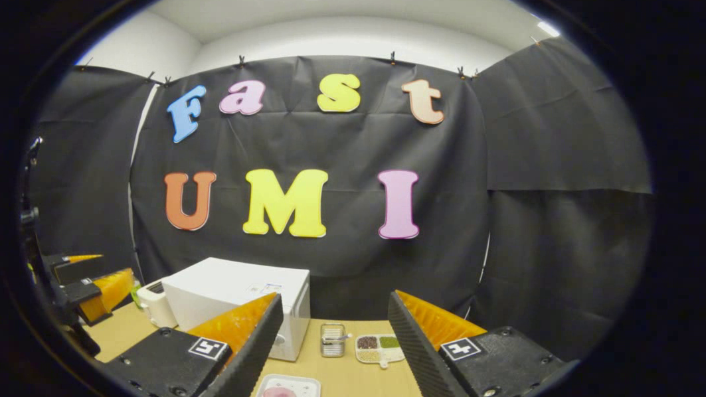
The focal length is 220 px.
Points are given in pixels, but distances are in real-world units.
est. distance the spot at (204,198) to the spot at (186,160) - 23.9 cm
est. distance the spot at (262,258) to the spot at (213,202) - 34.3 cm
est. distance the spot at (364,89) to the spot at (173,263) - 128.2 cm
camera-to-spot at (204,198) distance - 73.3 cm
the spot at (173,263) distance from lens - 69.7 cm
